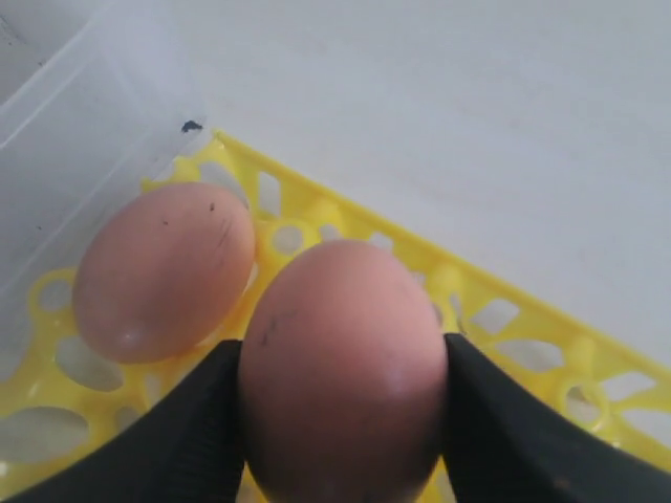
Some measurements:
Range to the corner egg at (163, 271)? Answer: roughly 13 centimeters
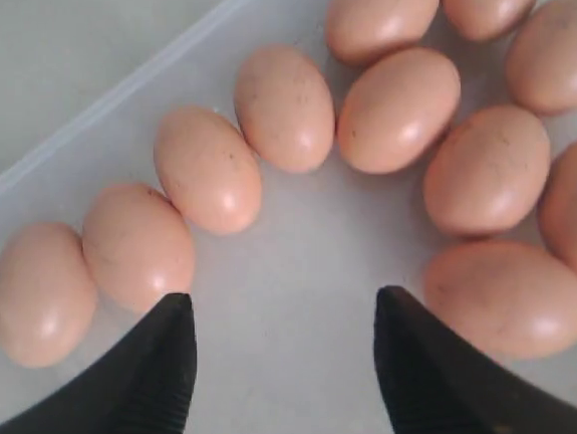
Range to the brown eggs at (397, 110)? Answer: roughly 19 centimeters
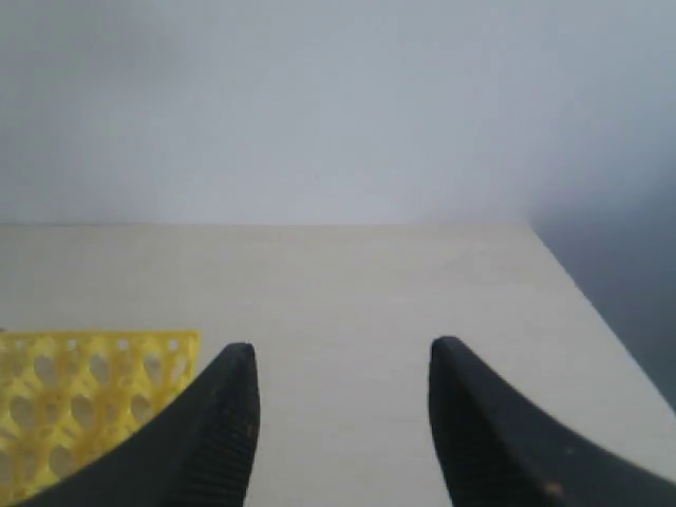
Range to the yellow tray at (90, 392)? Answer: roughly 44 centimeters
